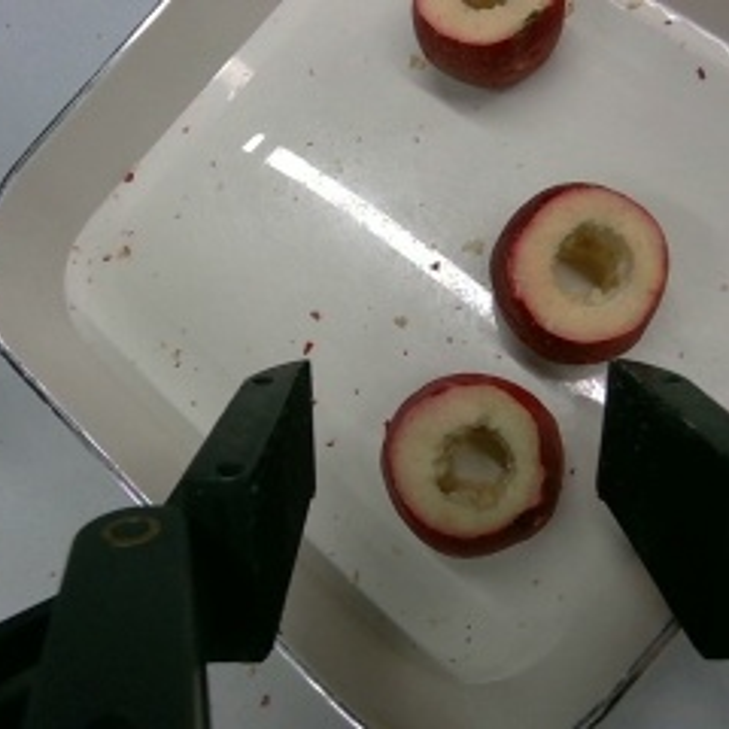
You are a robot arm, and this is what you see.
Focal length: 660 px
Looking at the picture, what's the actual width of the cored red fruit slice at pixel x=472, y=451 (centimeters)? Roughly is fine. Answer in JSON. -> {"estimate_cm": 3}
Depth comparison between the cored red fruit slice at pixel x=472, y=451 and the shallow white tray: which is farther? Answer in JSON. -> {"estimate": "shallow white tray"}
